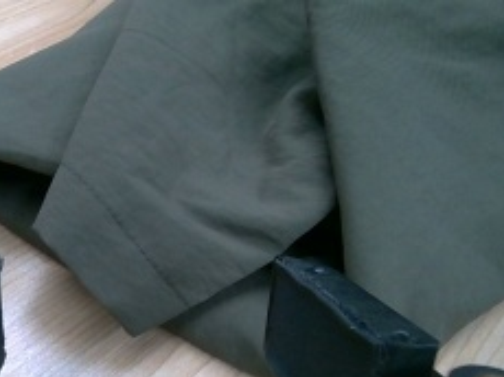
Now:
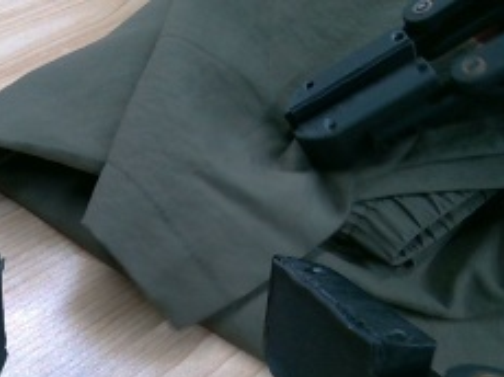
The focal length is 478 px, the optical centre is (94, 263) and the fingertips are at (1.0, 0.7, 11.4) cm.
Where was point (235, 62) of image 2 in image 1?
[199, 54]
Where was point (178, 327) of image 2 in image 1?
[135, 336]
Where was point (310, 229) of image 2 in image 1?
[274, 233]
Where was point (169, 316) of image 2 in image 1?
[124, 324]
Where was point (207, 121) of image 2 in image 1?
[165, 121]
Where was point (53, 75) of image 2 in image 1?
[15, 75]
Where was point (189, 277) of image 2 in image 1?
[144, 282]
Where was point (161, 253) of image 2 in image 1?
[114, 258]
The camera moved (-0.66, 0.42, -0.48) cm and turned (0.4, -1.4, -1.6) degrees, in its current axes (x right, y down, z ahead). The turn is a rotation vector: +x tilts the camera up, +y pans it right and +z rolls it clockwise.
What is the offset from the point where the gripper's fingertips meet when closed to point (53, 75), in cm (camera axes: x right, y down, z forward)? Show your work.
Same point in image 1: (15, 75)
Lens distortion: small
With the camera's turn undone = (15, 75) rotated by (-0.4, 1.4, 1.6) degrees = (32, 78)
Shift in x = 32 − 53 = -21 px
Pixels from centre = 32 − 94 = -62 px
Depth = (focal length × move right − pixels from centre × move ahead) / shift = (478 × (-0.66) − (-62) × (-0.48)) / (-21) = (-315.48 − 29.76) / (-21) = -345.24 / (-21) = 16.4 cm
Right of the camera = (x − centre x) × depth / focal length = (53 − 94) × 16.4 / 478 = -1.4 cm
Down from the camera = (y − centre y) × depth / focal length = (75 − 263) × 16.4 / 478 = -6.5 cm
Offset = (right, down, depth) − fingertips = (-1.4, -6.5, 16.4) − (1.0, 0.7, 11.4) = (-2.4, -7.2, 5.0) cm
Would closing now pinch that exact spot? no
